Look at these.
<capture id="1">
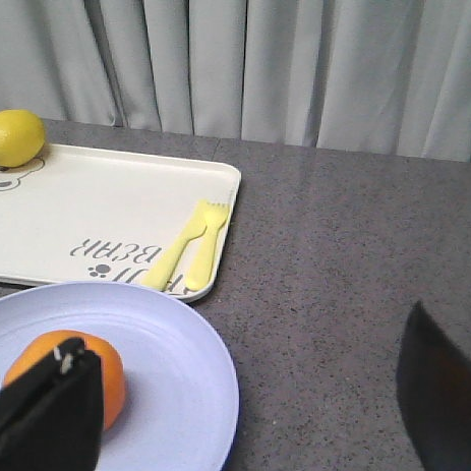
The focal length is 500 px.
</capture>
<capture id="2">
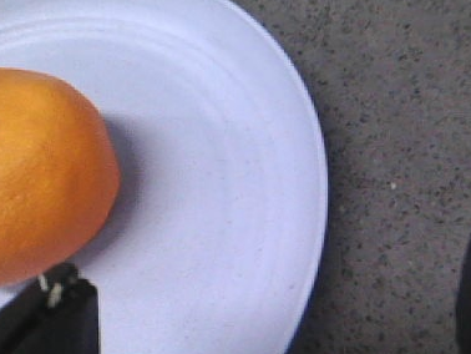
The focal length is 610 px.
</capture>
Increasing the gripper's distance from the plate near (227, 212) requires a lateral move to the right.
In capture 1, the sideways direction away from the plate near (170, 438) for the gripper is right.
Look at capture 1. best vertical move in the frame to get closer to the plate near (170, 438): down
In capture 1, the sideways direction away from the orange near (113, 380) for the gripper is right.
